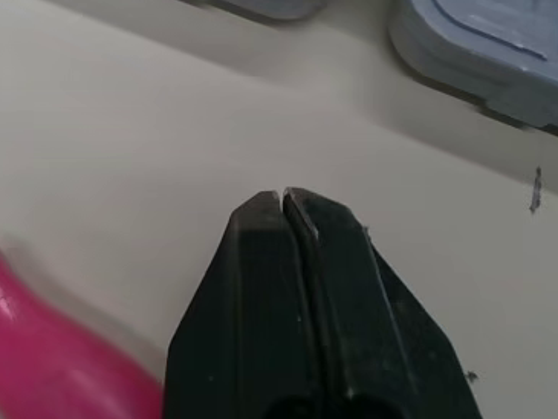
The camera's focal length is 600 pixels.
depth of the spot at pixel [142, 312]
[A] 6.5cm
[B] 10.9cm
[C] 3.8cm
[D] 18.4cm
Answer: B
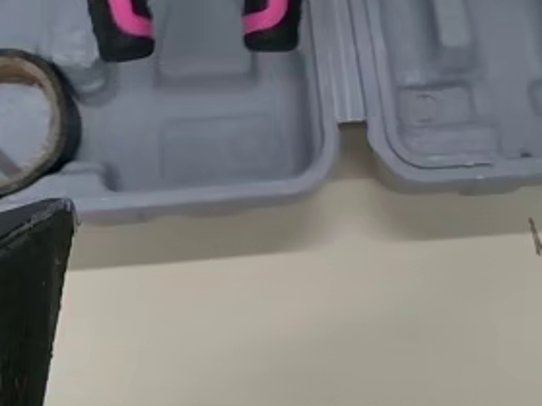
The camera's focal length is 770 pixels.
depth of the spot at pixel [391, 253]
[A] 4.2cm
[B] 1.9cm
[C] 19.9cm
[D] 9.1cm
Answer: C
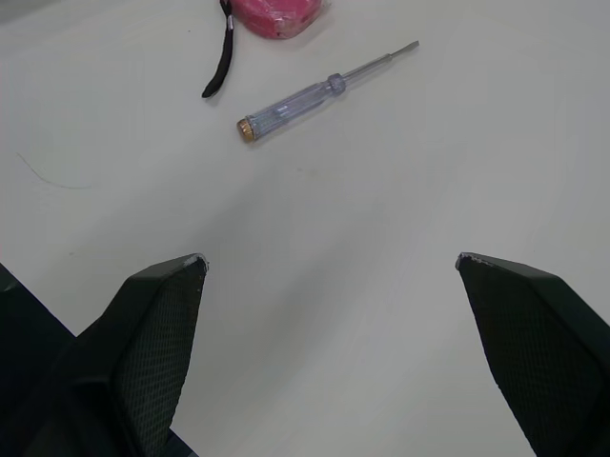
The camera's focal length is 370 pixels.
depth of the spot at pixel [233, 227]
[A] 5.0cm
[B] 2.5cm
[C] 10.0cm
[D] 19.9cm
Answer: D
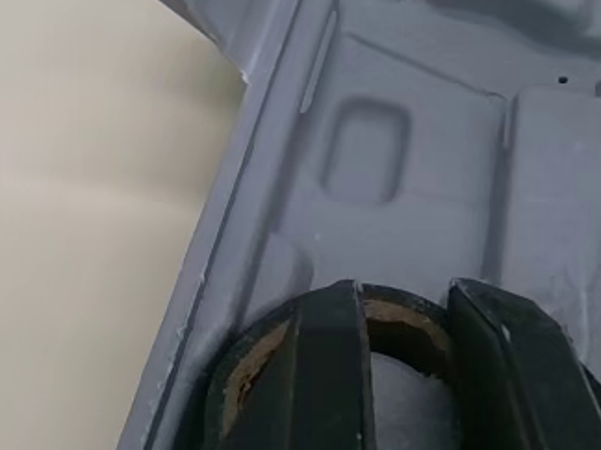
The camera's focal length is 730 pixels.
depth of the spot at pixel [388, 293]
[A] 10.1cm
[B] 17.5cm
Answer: A
